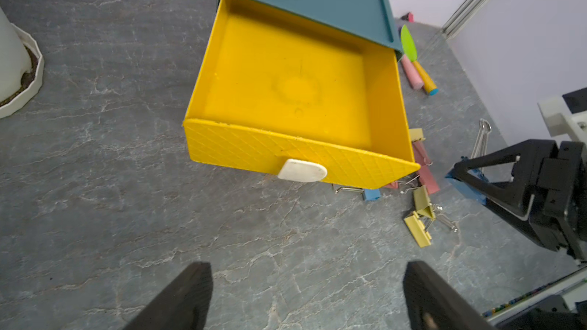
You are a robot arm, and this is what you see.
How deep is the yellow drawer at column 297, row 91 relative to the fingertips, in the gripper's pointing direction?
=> Approx. 191 mm.
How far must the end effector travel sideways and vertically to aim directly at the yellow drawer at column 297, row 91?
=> Left 7 mm, then up 8 mm.
